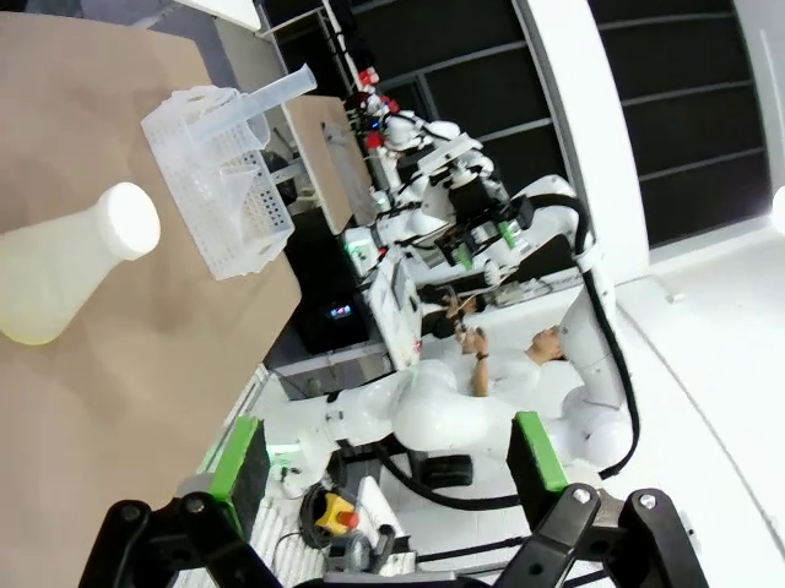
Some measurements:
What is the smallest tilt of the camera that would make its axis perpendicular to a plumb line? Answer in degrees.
11
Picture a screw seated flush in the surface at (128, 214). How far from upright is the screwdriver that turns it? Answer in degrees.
5
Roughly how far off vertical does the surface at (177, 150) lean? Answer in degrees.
8
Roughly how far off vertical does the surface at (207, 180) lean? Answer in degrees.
81
